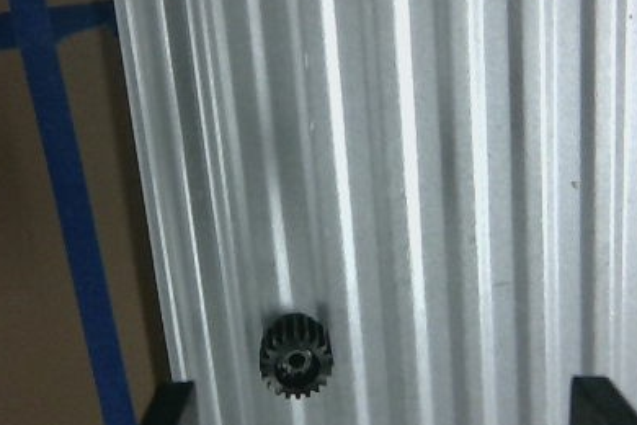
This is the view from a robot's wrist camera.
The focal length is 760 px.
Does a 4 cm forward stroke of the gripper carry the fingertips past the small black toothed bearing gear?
no
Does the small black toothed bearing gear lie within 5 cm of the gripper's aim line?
yes
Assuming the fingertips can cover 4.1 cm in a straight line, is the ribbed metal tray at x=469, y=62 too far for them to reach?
yes
